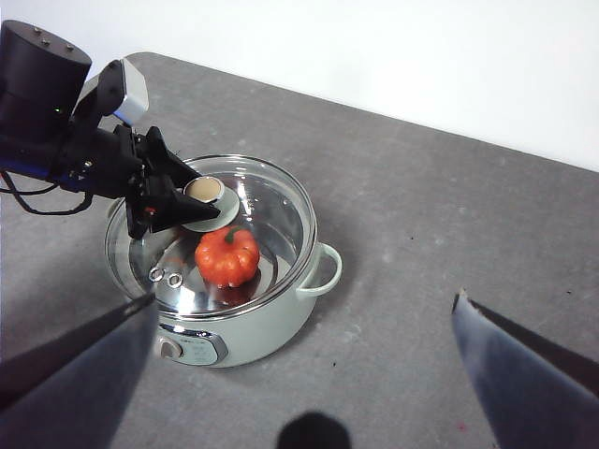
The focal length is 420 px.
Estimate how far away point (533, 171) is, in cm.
76.2
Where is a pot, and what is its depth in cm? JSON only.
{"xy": [246, 324], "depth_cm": 44.1}
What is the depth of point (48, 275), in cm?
61.5
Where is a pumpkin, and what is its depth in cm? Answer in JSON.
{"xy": [227, 255], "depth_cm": 51.2}
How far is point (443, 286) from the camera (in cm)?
60.7
